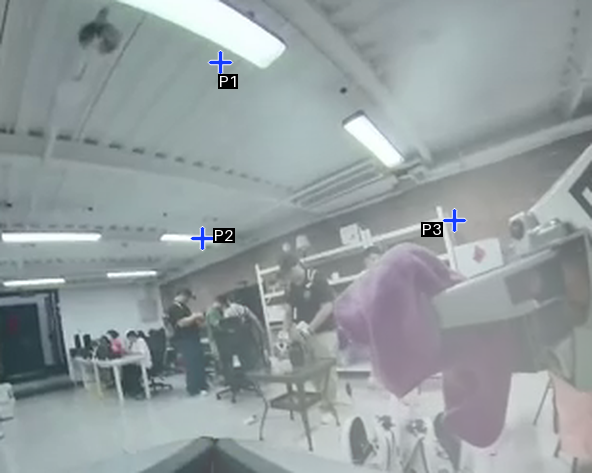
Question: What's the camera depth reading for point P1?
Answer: It's about 1.96m away.

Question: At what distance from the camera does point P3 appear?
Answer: Point P3 sits about 4.16m away.

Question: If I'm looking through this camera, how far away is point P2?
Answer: Somewhere near 4.57m.

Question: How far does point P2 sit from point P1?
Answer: It comes to 3.09m.

